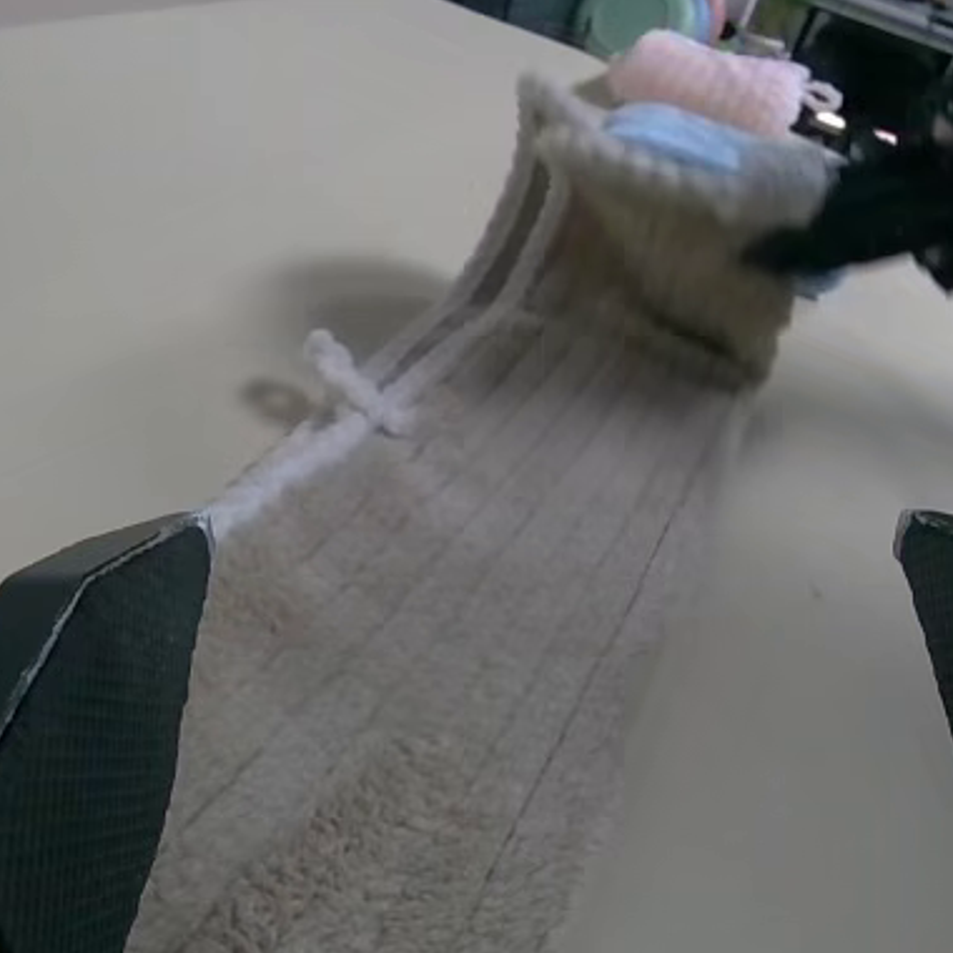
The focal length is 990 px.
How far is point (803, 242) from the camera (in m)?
0.326
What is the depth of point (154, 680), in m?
0.084
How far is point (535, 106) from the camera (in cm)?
34.1
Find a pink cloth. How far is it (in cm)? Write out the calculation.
Pixel: (751, 94)
Opposite edges: (617, 58), (804, 105)
Span in pixels = √((804 - 617)² + (105 - 58)²) = 193 px
Actual span ≈ 14.2 cm
Depth = focal length · actual span / span in pixels = 990 · 14.2 / 193 = 72.8 cm
